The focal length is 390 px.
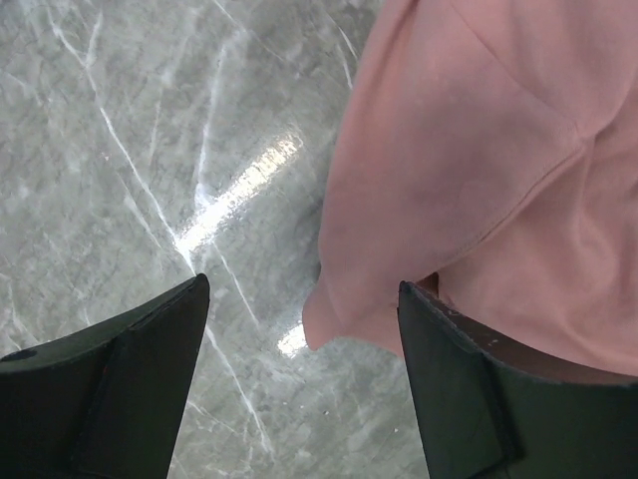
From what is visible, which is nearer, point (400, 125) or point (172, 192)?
point (400, 125)

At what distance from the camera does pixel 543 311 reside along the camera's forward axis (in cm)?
20.2

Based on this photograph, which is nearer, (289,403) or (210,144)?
(210,144)

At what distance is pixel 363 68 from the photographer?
18.2 cm

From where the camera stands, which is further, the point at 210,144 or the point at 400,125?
the point at 210,144

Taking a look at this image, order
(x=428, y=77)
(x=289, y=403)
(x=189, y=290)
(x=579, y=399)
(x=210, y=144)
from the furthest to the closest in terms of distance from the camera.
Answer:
(x=289, y=403)
(x=210, y=144)
(x=428, y=77)
(x=189, y=290)
(x=579, y=399)

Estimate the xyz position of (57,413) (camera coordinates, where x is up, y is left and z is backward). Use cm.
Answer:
(-2.9, 4.4, -6.5)

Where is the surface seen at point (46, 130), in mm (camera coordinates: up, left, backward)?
(63, 154, -218)

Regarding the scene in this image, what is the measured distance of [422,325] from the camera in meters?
0.117

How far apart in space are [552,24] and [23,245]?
29.0 centimetres

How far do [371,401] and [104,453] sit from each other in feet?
0.603

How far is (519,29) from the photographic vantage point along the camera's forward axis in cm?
13.8

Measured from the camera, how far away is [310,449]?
0.817 ft

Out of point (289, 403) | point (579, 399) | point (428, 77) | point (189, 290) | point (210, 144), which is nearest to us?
point (579, 399)

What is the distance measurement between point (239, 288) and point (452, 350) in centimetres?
15.8

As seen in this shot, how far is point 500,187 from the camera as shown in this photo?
0.476ft

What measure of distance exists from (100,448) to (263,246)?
15.0 centimetres

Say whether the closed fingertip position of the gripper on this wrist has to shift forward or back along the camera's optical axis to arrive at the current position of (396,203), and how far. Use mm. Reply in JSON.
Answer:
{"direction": "forward", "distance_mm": 24}

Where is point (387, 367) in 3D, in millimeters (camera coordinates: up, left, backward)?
(-75, -41, -232)

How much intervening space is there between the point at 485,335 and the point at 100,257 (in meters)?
0.221

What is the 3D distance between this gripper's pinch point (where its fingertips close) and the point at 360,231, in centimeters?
4.8

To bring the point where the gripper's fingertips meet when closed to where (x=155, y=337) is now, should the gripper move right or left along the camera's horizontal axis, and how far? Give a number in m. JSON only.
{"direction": "left", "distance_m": 0.037}

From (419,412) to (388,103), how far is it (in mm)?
126

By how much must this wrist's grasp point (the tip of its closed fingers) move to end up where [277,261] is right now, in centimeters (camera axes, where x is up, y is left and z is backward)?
(0.6, 1.7, -7.4)

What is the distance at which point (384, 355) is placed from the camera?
231 mm

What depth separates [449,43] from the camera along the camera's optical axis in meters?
0.151

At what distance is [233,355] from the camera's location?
239 millimetres
